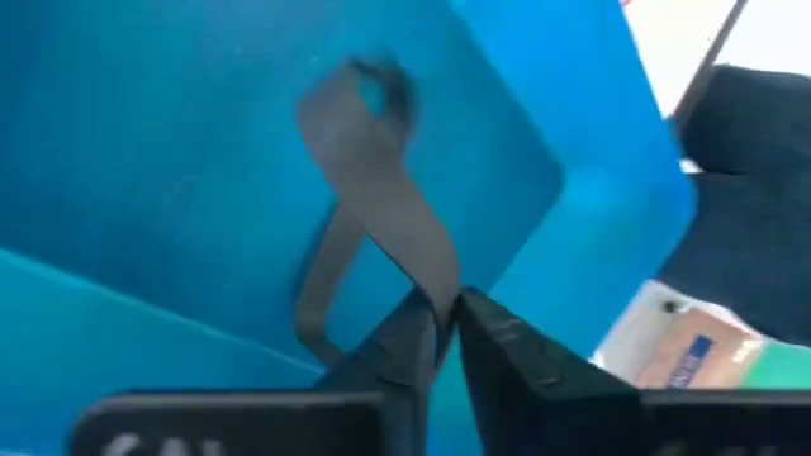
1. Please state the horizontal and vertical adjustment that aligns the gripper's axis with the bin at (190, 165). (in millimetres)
left by 83 millimetres, then up by 30 millimetres
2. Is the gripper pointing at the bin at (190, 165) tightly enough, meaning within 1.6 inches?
nope
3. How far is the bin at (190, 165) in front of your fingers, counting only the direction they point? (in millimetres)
around 39 millimetres
